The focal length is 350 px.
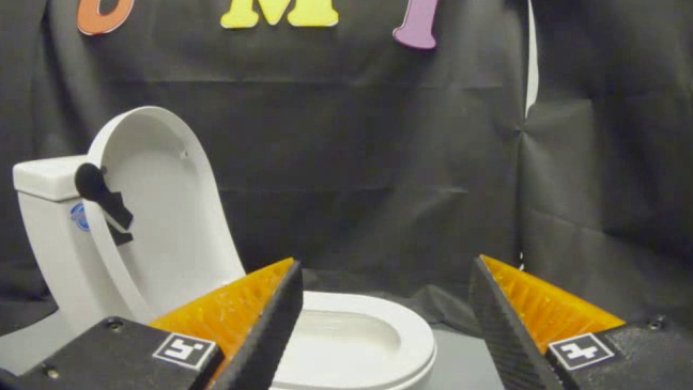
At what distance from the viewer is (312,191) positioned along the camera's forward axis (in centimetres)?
115.5

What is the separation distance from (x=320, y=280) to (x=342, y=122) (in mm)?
672

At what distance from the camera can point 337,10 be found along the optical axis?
93.8cm

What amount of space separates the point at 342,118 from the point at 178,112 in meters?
0.56

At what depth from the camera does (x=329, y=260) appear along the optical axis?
1.26m

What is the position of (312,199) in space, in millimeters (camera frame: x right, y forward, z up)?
(-114, 1164, -19)

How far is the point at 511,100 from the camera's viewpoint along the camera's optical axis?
3.200 ft

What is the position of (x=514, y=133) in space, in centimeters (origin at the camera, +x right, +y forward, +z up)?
(54.5, 100.8, 21.6)

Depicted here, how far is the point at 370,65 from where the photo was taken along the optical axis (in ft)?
3.35

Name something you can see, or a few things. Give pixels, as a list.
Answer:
- tank [46, 177]
- lid [163, 211]
- toilet [339, 371]

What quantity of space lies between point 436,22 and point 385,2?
194 millimetres

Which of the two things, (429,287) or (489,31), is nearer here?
(489,31)

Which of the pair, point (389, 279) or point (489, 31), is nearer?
point (489, 31)

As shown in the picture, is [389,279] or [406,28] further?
[389,279]

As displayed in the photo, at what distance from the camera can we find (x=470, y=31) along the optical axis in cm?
96.3

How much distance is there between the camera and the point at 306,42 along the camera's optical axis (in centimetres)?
97.6

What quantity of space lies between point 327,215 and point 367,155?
0.27 m

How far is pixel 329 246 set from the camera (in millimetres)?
1234
